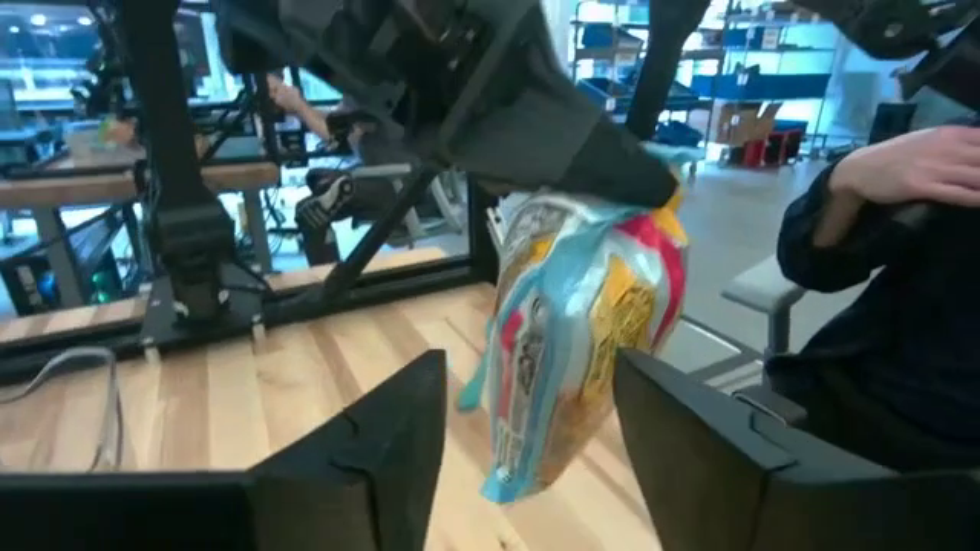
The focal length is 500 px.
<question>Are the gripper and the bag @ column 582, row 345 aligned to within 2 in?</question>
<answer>yes</answer>
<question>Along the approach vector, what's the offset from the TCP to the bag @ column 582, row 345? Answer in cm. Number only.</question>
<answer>3.4</answer>
